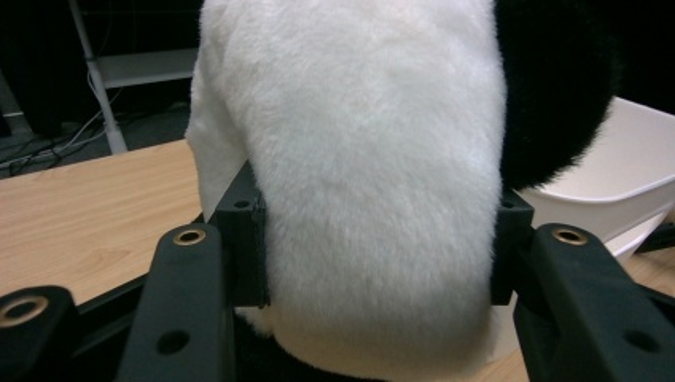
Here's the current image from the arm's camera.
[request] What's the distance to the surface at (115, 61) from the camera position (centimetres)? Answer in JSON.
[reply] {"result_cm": 159.6}
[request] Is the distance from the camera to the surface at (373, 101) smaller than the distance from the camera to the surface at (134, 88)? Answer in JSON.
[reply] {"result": true}
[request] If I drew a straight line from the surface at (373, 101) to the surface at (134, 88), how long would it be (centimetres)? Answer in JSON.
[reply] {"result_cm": 218.2}
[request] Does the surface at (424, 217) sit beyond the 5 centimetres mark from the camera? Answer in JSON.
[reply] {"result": true}
